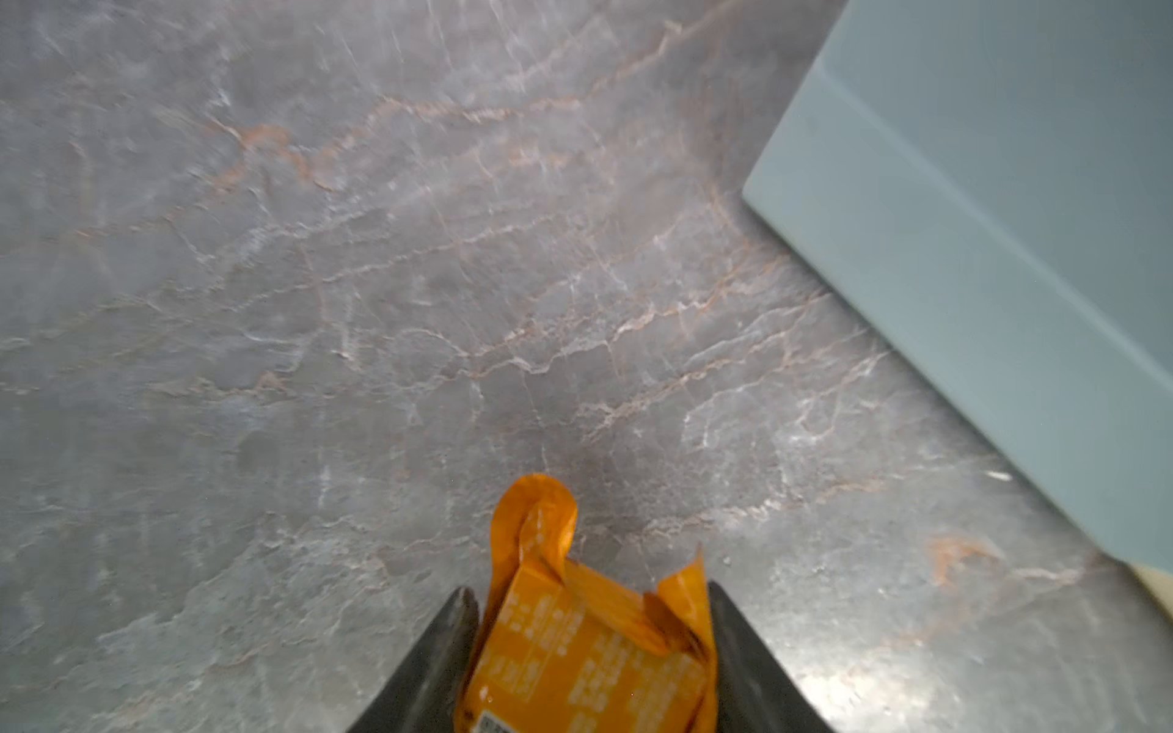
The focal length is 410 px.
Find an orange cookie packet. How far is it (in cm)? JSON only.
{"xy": [592, 655], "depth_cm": 6.8}
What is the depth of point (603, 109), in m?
0.138
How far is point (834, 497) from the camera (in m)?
0.120
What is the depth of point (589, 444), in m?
0.126
